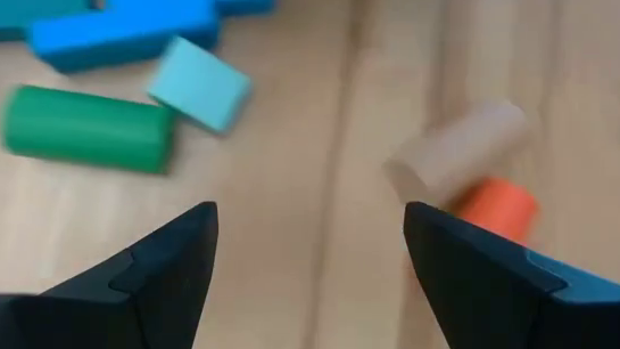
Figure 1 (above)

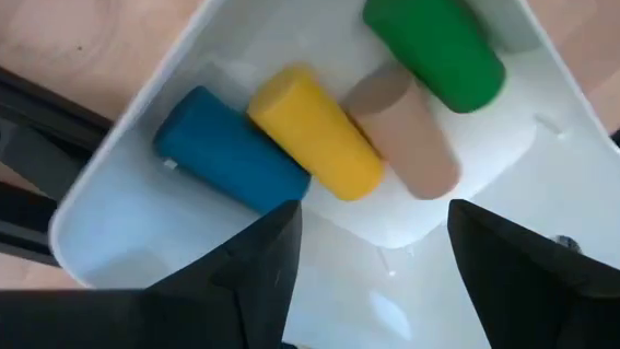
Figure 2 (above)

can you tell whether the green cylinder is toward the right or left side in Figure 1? Left
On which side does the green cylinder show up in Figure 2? Right
